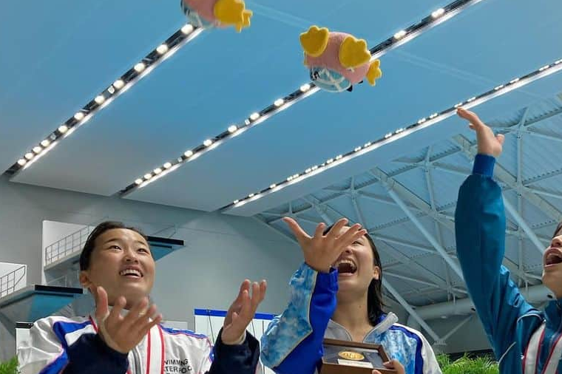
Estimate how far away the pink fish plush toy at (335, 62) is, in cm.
311.3
